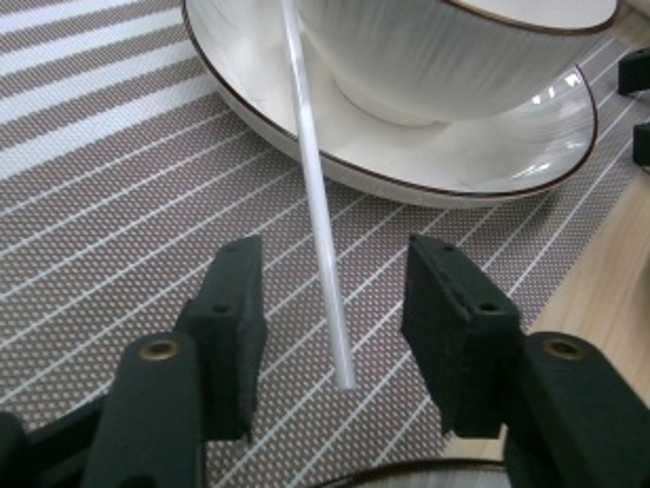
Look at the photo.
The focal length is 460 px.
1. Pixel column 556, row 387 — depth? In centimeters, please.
Its depth is about 6.3 centimeters.
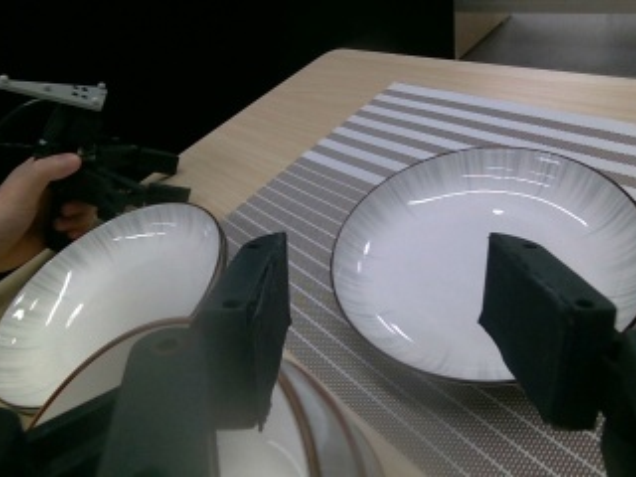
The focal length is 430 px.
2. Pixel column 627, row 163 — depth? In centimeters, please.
Its depth is about 29.2 centimeters.
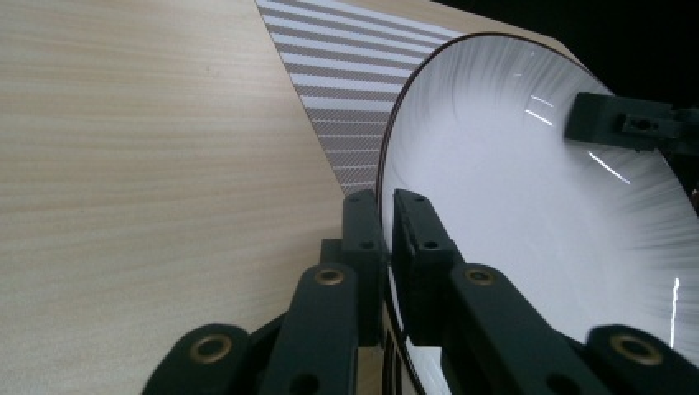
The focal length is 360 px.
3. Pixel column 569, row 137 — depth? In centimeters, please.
Its depth is about 18.6 centimeters.
